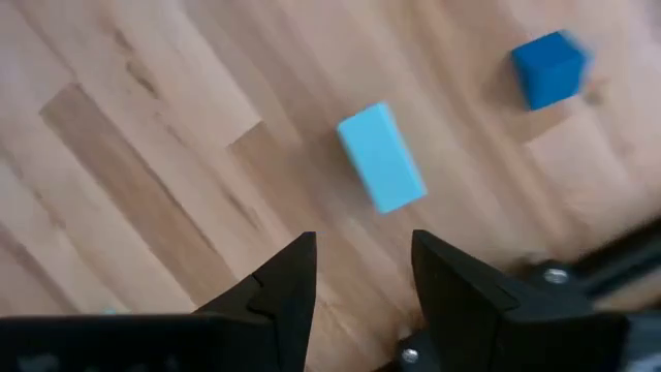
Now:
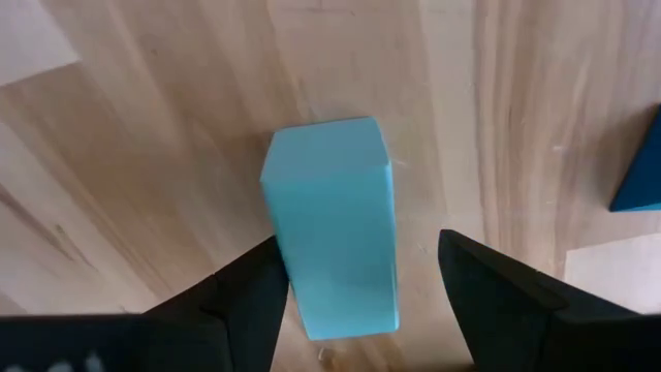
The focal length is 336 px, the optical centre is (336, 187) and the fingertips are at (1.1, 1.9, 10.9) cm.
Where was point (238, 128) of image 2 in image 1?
[324, 129]
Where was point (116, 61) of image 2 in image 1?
[274, 116]
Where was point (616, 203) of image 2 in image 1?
[532, 104]
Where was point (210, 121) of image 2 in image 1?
[312, 130]
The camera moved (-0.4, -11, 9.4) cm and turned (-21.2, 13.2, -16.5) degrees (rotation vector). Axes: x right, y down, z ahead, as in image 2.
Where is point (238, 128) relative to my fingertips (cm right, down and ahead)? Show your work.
Same point in image 1: (324, 129)
Lens distortion: small
Without the rotation = (324, 129) rotated by (21.2, -13.2, 16.5) degrees = (277, -32)
Disparity in y = -32 - 128 = -160 px
Pixels from centre = -32 - 187 = -219 px
Depth = (focal length * move down - pixels from centre * move ahead) / disparity = (336 * (-11) - (-219) * 9.4) / (-160) = (-3696 - (-2058.6)) / (-160) = -1637.4 / (-160) = 10.2 cm
Right of the camera = (x - centre x) * depth / focal length = (238 - 336) * 10.2 / 336 = -3.0 cm
Down from the camera = (y - centre y) * depth / focal length = (128 - 187) * 10.2 / 336 = -1.8 cm
From the fingertips = (right, down, depth) - fingertips = (-3.0, -1.8, 10.2) - (1.1, 1.9, 10.9) = (-4.1, -3.7, -0.7) cm
If I closed now, would that point be between the fingertips? no
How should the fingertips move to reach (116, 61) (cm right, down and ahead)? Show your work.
Same point in image 1: (274, 116)
Lens distortion: small
Without the rotation = (274, 116) rotated by (21.2, -13.2, 16.5) degrees = (220, -76)
Disparity in y = -76 - 61 = -137 px
Pixels from centre = -76 - 187 = -263 px
Depth = (focal length * move down - pixels from centre * move ahead) / disparity = (336 * (-11) - (-263) * 9.4) / (-137) = (-3696 - (-2472.2)) / (-137) = -1223.8 / (-137) = 8.9 cm
Right of the camera = (x - centre x) * depth / focal length = (116 - 336) * 8.9 / 336 = -5.8 cm
Down from the camera = (y - centre y) * depth / focal length = (61 - 187) * 8.9 / 336 = -3.3 cm
From the fingertips = (right, down, depth) - fingertips = (-5.8, -3.3, 8.9) - (1.1, 1.9, 10.9) = (-6.9, -5.2, -2.0) cm
If I closed now, would that point be between the fingertips? no
